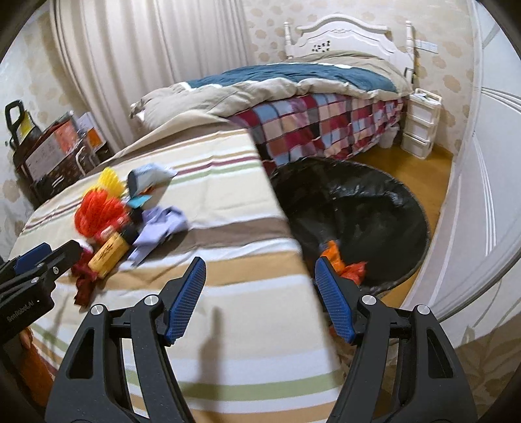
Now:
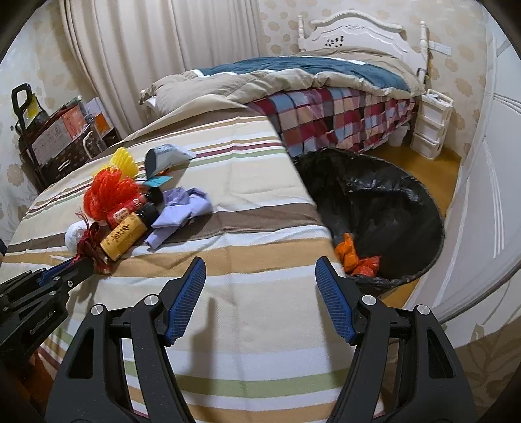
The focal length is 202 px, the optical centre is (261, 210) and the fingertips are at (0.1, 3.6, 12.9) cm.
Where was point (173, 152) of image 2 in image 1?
[154, 171]
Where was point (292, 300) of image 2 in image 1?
[265, 311]
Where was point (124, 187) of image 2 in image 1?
[109, 207]
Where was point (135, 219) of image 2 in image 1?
[118, 238]
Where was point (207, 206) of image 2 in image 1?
[182, 224]
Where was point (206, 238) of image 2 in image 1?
[182, 254]
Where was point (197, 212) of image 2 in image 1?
[173, 230]
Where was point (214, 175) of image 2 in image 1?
[192, 192]
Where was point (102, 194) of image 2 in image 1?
[90, 213]
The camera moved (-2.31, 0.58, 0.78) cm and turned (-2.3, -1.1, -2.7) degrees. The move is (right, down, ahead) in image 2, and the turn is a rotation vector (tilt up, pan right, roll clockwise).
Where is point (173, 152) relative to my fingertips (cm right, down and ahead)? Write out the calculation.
In image 1: (154, 171)
Lens distortion: too large to triangulate
Depth ≈ 22.0 cm
Right of the camera ≈ -10.7 cm
Down from the camera ≈ -6.9 cm
From the fingertips = (right, down, depth) − fingertips = (-10.7, -6.9, 22.0) − (0.1, 3.6, 12.9) = (-10.8, -10.5, 9.1) cm
Between the fingers? no
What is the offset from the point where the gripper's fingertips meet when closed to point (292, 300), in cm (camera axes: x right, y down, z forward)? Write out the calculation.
In image 1: (265, 311)
Lens distortion: too large to triangulate
Depth ≈ 11.8 cm
Right of the camera ≈ 2.0 cm
Down from the camera ≈ 5.8 cm
From the fingertips = (right, down, depth) − fingertips = (2.0, 5.8, 11.8) − (0.1, 3.6, 12.9) = (1.9, 2.2, -1.1) cm
Between the fingers? maybe
